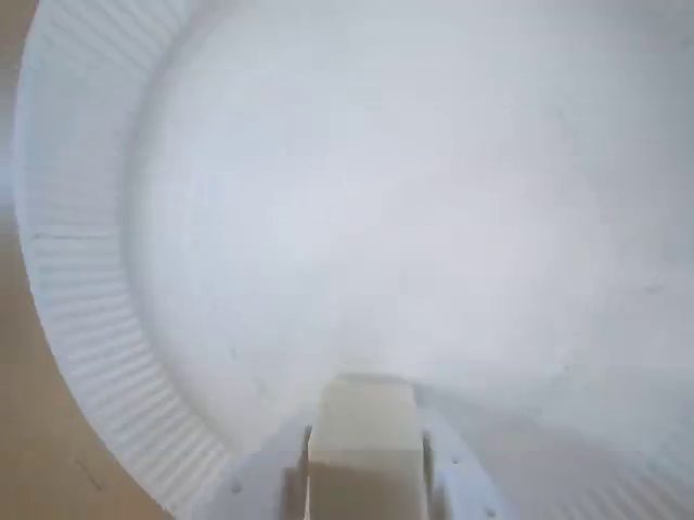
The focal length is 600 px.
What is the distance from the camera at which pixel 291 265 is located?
0.451ft

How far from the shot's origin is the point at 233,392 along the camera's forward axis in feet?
0.473

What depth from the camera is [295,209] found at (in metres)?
0.135

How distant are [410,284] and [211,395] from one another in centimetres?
6.0

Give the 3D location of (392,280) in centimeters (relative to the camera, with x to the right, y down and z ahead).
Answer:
(0.0, 0.5, 13.4)

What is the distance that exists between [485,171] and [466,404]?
0.053 m

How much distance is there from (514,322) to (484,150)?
0.038m

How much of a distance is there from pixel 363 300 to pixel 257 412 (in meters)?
0.041

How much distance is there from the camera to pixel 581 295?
0.124 m

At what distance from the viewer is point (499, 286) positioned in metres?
0.129

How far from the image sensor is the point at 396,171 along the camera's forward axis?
0.128 metres

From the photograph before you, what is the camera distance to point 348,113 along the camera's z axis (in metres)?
0.127

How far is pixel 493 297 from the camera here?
12.9 cm

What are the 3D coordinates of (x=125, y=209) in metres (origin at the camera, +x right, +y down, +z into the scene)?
(-0.069, -0.012, 0.141)

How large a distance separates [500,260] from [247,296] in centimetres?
6.0

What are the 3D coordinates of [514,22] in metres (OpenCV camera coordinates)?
(0.025, -0.047, 0.110)

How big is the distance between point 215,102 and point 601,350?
0.348 ft

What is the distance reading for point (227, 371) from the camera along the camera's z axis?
144 millimetres
